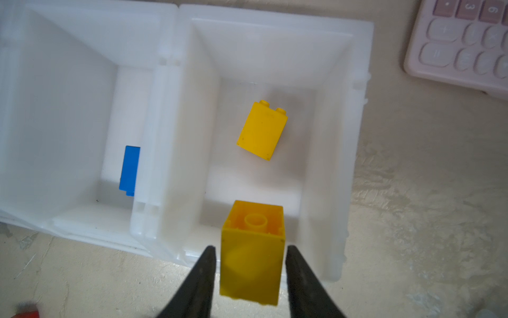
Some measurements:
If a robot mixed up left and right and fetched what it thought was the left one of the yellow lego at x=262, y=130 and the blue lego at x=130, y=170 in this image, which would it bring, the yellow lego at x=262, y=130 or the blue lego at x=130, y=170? The yellow lego
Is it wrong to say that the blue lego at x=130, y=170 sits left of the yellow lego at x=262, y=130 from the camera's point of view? No
